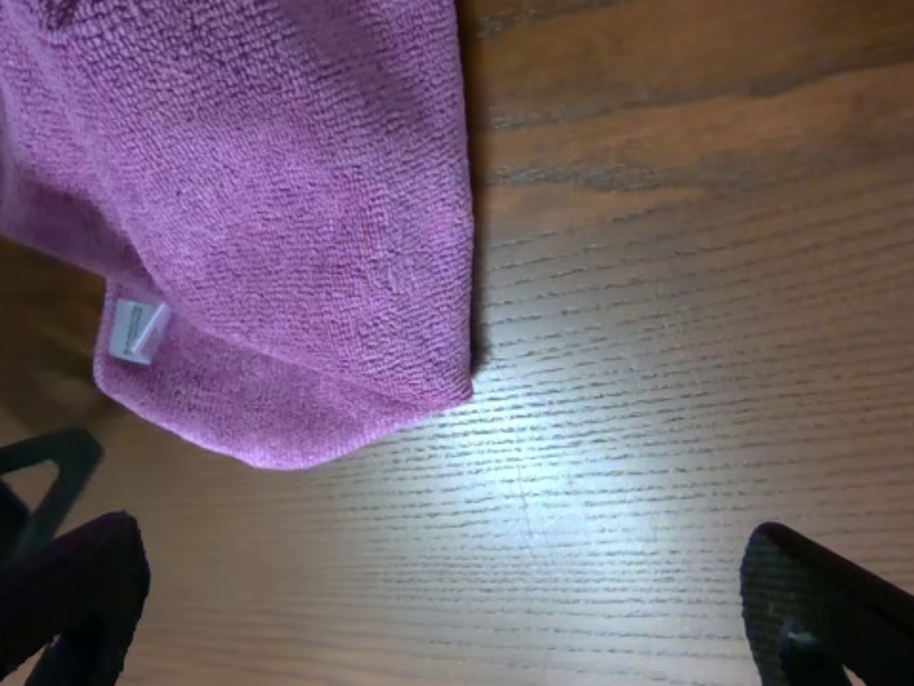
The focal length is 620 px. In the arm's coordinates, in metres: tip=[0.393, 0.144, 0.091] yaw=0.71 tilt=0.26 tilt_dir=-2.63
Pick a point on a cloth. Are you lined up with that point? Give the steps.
Cloth: at (208, 143)
Spot straight below the gripper: (524, 336)
Error right in the image ≈ -0.076 m
Error up in the image ≈ 0.056 m
Image right, in the arm's axes = (cos(yaw), sin(yaw)) = (cos(0.71), sin(0.71)) = (0.758, 0.652)
Image up, in the arm's axes = (-sin(yaw), cos(yaw)) = (-0.652, 0.758)
Move = error right × image right + error up × image up = -0.076 × (0.758, 0.652) + 0.056 × (-0.652, 0.758) = (-0.094, -0.007) m
Goal = tip + move = (0.393, 0.144) + (-0.094, -0.007) = (0.299, 0.137) m
Distance to move = √((-0.094)² + (-0.007)²) = 0.094 m
Lined up (within 0.02 m)? 0.094 ≥ 0.02, so no
